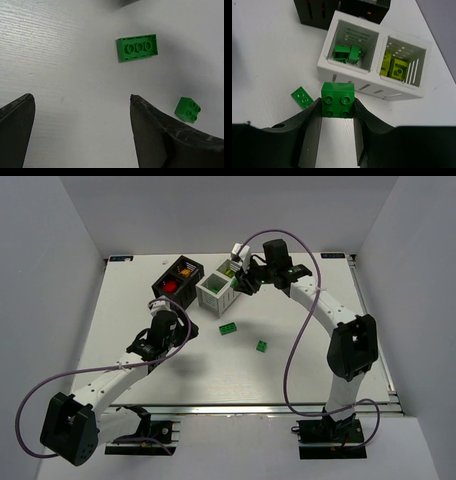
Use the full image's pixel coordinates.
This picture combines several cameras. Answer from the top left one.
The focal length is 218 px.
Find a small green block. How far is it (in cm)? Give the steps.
Position in the image: (187, 109)
Edge pixels: (177, 105), (197, 115)
Apparent span = √((197 − 177)² + (115 − 105)²) = 22 px
Real span ≈ 3.7 cm
Distance from the camera = focal length × real span ÷ apparent span = 218 × 3.7 ÷ 22 = 36.7 cm
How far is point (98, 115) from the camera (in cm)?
29.2
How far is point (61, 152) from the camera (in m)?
0.27
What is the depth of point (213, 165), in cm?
5.0
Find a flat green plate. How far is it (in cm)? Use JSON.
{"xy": [137, 47], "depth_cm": 31.2}
